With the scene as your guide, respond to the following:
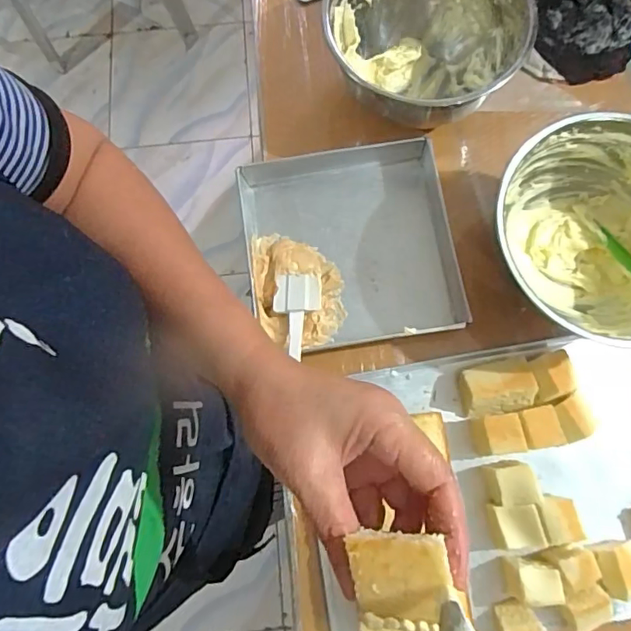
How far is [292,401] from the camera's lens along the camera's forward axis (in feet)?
0.821

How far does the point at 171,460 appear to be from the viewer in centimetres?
32.6

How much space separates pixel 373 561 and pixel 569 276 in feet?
1.382

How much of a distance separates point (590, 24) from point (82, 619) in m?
0.720

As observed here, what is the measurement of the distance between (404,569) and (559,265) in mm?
417

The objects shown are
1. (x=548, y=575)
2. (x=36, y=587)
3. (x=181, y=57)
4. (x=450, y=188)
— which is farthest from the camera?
(x=181, y=57)

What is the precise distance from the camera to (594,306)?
52.5 cm

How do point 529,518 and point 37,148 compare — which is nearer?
point 37,148

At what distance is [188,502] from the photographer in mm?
339

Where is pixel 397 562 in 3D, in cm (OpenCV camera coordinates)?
(3.4, 9.9, 22.1)

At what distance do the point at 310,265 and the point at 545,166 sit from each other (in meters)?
0.267

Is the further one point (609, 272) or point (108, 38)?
point (108, 38)

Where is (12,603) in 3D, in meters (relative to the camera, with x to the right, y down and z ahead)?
(-0.108, 0.101, 0.205)

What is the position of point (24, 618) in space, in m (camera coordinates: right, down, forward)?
(-0.105, 0.108, 0.208)

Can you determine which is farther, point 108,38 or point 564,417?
point 108,38

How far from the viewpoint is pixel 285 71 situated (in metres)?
0.601

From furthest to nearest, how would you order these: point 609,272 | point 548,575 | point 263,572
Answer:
1. point 263,572
2. point 609,272
3. point 548,575

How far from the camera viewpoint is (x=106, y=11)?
1.429 meters

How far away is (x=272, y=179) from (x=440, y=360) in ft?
0.901

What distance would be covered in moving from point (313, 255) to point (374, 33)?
273mm

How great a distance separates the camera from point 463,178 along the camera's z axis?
0.575 meters

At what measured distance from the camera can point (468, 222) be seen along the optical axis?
0.570 m

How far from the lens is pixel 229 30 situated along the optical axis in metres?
1.404
